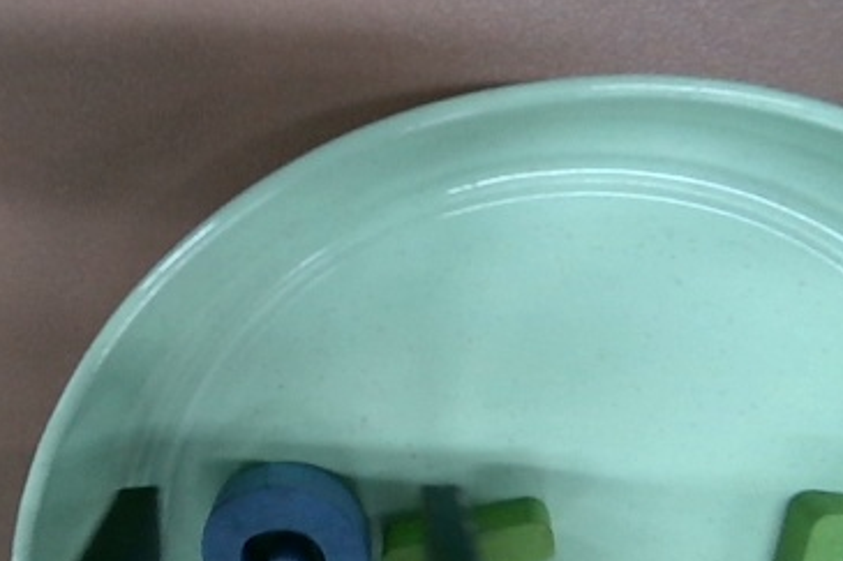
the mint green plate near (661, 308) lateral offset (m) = right 0.07
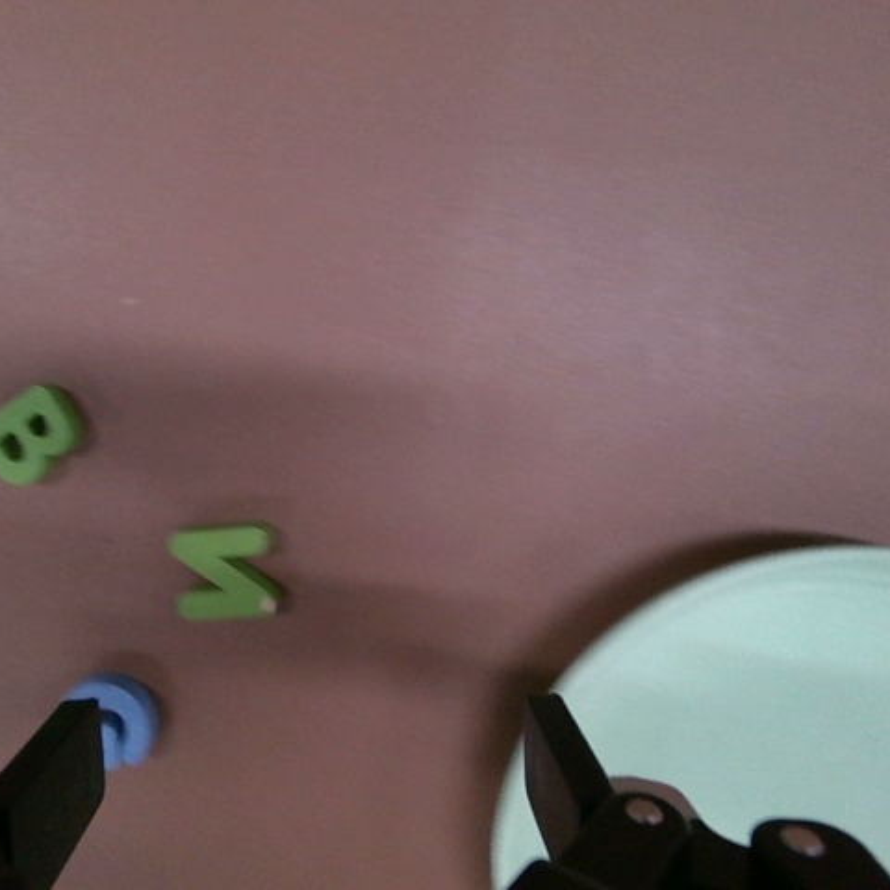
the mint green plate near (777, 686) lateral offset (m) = right 0.14
